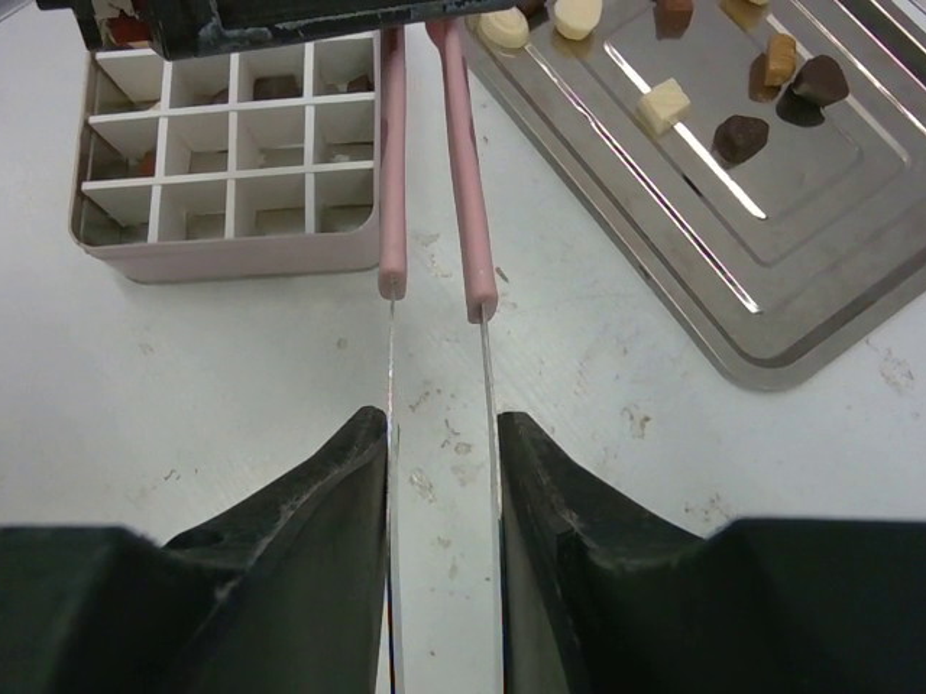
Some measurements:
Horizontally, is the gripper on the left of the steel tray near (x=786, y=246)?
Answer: yes
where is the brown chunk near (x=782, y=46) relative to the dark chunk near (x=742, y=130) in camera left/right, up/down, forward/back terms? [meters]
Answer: right 0.032, up 0.060, forward 0.011
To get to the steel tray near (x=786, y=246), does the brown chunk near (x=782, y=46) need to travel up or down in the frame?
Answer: down
